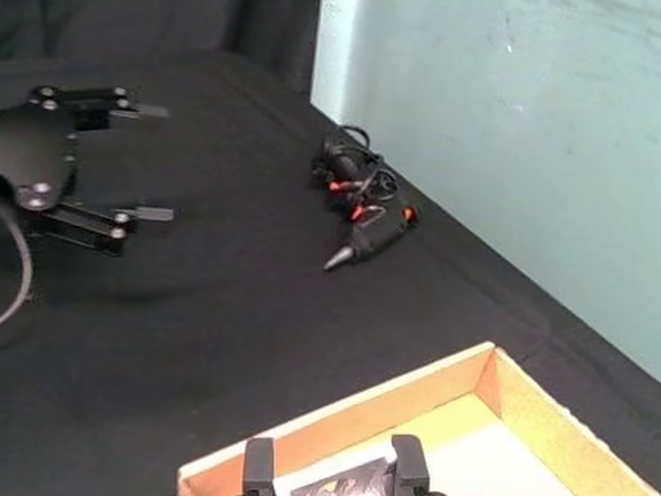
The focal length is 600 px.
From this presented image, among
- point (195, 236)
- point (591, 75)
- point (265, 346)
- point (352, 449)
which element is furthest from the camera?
point (591, 75)

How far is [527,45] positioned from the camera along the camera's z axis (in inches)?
30.77

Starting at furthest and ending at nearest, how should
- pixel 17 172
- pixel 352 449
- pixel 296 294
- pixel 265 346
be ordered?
pixel 296 294 > pixel 265 346 > pixel 352 449 > pixel 17 172

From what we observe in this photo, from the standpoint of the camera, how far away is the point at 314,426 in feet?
0.975

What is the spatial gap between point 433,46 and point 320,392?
27.34 inches

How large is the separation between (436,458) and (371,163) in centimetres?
27.2

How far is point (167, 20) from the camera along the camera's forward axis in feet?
2.622

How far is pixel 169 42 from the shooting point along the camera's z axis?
2.670 ft

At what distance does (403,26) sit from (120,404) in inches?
31.65

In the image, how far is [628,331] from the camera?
0.744m

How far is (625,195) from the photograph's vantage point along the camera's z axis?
2.334 ft

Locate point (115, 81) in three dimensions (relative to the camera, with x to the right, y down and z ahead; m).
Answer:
(-0.242, -0.187, 0.665)

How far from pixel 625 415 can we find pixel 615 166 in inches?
15.85

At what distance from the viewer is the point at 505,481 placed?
13.18 inches

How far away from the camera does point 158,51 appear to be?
76.8cm

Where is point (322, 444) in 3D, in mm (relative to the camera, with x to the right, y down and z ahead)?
(-5, 102, 312)

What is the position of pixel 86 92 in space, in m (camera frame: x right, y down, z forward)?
(-0.142, -0.091, 0.342)

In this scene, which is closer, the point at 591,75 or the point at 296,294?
the point at 296,294

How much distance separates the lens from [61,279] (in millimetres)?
396

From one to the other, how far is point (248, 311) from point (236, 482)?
0.144 metres

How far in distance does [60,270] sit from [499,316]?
1.038ft

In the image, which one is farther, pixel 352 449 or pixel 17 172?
pixel 352 449
